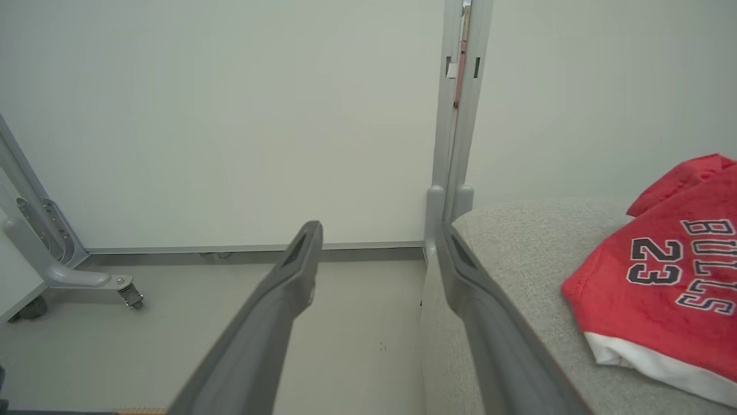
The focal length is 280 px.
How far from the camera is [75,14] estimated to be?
0.473 meters

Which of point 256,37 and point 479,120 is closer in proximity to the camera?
point 256,37

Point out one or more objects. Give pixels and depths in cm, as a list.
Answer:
- plain off-white wall [230,115]: 56.9 cm
- castered leg [87,280]: 62.9 cm
- seat [517,242]: 28.9 cm
- grey metal post [463,115]: 57.1 cm
- red T-shirt [661,288]: 17.8 cm

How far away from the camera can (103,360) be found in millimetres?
548

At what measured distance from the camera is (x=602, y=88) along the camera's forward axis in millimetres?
537

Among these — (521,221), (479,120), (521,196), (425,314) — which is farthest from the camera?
(521,196)

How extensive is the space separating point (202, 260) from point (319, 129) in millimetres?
537

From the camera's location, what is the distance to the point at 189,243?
0.730 m

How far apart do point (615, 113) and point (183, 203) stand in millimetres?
978

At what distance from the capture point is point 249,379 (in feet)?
0.190

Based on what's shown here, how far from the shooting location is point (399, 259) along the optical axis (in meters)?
0.772

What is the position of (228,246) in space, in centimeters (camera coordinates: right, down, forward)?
(-36.8, 10.2, 73.5)

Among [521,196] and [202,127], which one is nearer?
[202,127]

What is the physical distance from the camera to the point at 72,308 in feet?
2.179

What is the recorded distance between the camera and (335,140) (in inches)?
23.49

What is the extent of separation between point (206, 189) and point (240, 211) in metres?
0.090

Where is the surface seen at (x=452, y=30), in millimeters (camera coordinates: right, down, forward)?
(151, -320, 499)

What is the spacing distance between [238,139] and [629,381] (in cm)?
66.1
